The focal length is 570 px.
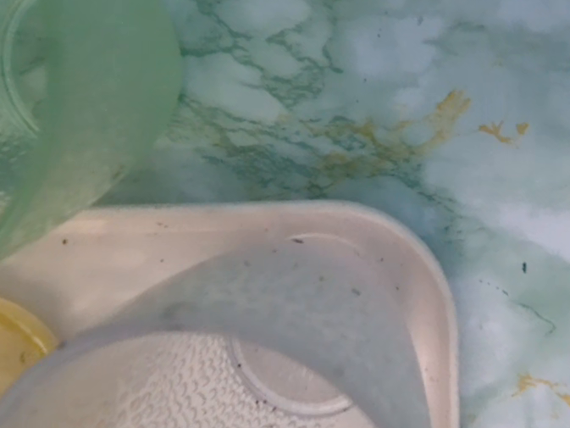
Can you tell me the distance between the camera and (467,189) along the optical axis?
6.13 inches

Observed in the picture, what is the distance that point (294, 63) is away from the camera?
0.518 feet

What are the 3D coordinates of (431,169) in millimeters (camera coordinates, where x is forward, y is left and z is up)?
(156, -42, 12)

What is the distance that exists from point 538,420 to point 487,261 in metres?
0.049

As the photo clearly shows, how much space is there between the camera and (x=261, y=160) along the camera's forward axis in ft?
0.542

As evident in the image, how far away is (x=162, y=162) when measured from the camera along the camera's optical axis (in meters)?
0.170

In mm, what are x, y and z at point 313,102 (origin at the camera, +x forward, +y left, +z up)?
(159, -9, 30)

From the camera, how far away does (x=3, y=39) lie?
0.564ft

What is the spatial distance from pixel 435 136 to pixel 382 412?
0.090m

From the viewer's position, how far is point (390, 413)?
8.4cm

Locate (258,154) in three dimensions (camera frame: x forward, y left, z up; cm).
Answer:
(16.5, 0.6, 1.6)

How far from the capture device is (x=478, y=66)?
0.148 meters

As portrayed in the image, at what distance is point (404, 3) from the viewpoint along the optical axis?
0.149 metres

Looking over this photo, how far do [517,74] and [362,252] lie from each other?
0.210 ft

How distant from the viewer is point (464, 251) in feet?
0.523
